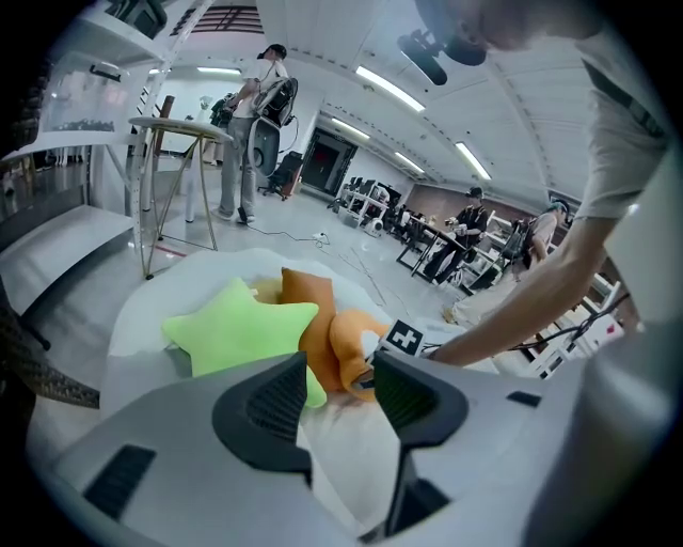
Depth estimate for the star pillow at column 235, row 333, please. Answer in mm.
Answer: 253 millimeters.
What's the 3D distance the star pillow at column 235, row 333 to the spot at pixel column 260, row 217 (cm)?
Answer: 183.9 centimeters.
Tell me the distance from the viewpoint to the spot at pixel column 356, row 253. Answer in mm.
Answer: 2031 millimeters.
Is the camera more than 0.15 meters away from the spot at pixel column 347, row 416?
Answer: Yes.
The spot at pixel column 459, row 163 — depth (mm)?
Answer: 3308 millimeters.
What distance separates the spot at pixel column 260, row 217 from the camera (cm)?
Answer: 175.0 centimeters.
